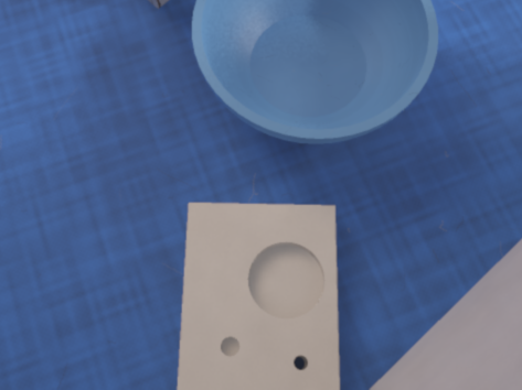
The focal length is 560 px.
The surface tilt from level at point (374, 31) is 43°.
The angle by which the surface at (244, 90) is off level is 44°.
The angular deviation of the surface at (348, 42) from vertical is 90°.
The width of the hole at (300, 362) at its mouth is 0.6 cm.
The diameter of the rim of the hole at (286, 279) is 3.3 cm.
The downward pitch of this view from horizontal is 72°.
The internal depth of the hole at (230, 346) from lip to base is 0.4 cm.
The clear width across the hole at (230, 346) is 0.8 cm.
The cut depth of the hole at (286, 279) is 0.5 cm.
